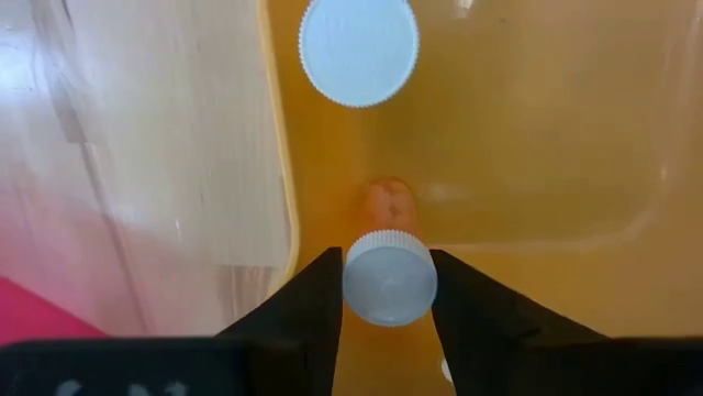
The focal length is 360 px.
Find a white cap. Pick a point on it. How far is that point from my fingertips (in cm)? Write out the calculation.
Where the fingertips would meet: at (387, 263), depth ~ 11.0 cm
White cap: at (389, 275), depth ~ 9.2 cm
Ahead = object depth - fingertip depth = 9.2 - 11.0 = -1.8 cm
Right of the fingertips ~ -0.1 cm
Down from the fingertips ~ 0.0 cm
Total distance = sqrt(ahead**2 + right**2 + down**2) = sqrt((-1.8)**2 + (-0.1)**2 + 0.0**2) = 1.8 cm
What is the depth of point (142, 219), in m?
0.184
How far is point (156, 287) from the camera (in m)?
0.200
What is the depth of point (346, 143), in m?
0.148
